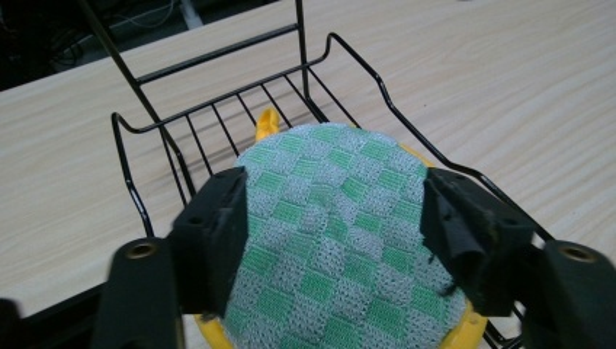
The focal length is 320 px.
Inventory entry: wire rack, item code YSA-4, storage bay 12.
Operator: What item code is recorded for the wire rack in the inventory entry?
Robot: The recorded item code is YSA-4.
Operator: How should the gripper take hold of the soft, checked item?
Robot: Grip it gently from opposite sides.
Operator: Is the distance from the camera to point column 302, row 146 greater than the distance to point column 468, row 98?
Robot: No.
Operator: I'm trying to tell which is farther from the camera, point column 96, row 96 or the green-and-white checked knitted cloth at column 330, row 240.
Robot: Probably point column 96, row 96.
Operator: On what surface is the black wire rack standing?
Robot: On a light wood-grain tabletop.
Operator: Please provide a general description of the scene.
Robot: A black wire rack stands on a light wood-grain surface, holding a padded item with a green and pale grey checked fabric face and yellow edging. Two dark gripper fingers are positioned on either side of the item. Some cables are visible in the dark area beyond the surface.
